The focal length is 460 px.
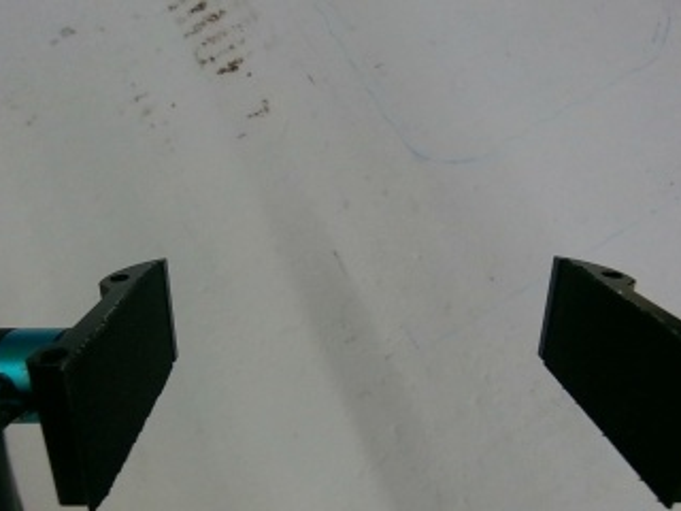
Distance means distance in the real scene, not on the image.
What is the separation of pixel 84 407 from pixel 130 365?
0.02 metres

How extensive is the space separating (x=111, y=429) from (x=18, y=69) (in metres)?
0.28

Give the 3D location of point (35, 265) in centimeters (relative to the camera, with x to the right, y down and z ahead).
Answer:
(-16.6, 0.5, 24.0)

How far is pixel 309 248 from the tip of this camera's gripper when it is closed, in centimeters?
13.7

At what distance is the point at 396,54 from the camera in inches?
10.72

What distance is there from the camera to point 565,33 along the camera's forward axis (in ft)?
0.92

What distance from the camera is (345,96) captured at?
26.6 centimetres

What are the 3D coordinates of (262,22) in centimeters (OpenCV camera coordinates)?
(-4.7, -14.0, 27.3)

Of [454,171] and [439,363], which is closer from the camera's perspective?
[439,363]

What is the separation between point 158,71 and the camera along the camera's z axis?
0.867 ft

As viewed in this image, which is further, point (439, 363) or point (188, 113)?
point (188, 113)

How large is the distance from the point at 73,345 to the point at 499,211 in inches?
9.10

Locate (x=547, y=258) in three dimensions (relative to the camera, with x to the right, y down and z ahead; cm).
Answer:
(10.9, 0.2, 25.2)

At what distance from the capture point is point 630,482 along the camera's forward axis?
232 mm

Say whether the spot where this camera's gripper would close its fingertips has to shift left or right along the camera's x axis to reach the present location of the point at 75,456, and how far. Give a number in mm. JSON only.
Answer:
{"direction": "left", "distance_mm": 38}

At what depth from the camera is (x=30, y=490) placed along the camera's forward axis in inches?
8.59

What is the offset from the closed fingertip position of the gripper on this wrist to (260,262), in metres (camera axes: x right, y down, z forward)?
(-0.044, -0.002, 0.132)

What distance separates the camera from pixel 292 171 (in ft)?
0.84

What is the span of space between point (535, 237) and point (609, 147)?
68 mm

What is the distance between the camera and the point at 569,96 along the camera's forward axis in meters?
0.27

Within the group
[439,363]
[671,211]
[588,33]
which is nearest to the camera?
[439,363]

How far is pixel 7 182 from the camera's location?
24.8 cm

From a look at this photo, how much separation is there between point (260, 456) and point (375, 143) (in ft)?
0.58

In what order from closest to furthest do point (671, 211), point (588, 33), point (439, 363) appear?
1. point (439, 363)
2. point (671, 211)
3. point (588, 33)

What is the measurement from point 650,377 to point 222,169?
0.22 metres

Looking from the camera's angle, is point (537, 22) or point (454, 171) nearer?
point (454, 171)

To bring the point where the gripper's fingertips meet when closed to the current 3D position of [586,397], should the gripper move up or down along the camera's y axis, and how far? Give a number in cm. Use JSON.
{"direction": "down", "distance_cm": 2.1}
